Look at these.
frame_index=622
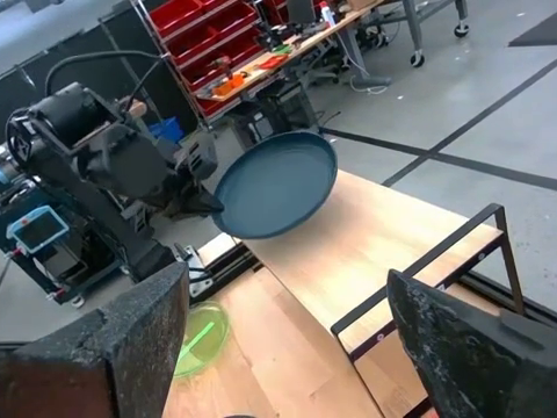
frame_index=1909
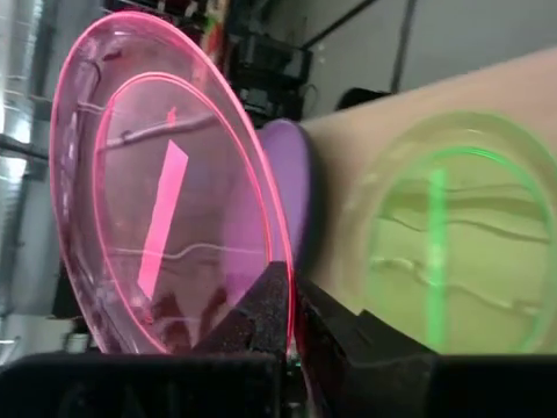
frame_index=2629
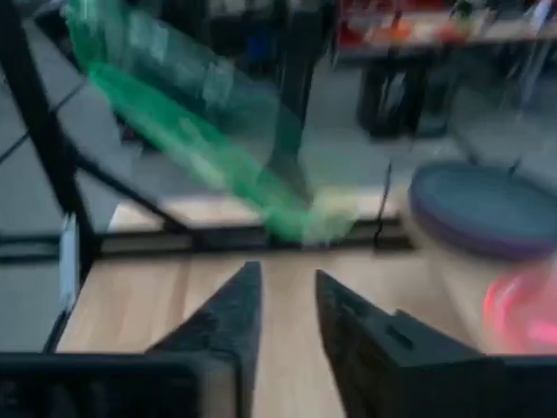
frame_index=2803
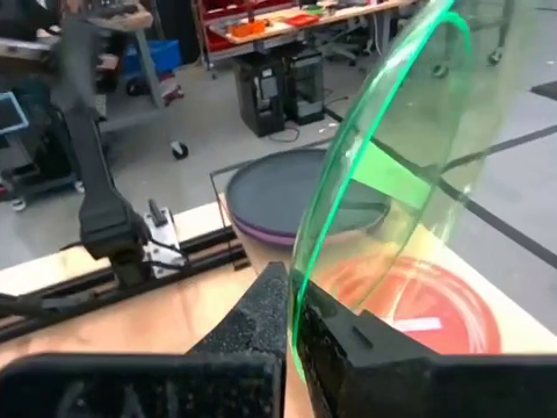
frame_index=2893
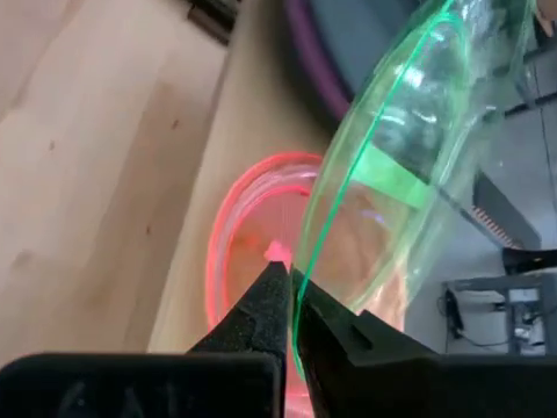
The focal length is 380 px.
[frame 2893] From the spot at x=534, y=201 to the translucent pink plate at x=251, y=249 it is 4.40 m.
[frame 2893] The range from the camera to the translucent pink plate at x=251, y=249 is 0.20 m.
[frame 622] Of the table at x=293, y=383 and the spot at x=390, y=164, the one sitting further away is the spot at x=390, y=164.
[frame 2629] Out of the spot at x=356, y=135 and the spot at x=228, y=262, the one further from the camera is the spot at x=356, y=135.
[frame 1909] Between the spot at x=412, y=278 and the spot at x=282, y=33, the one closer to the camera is the spot at x=412, y=278.
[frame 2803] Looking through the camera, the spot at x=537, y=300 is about 1.56 m away.
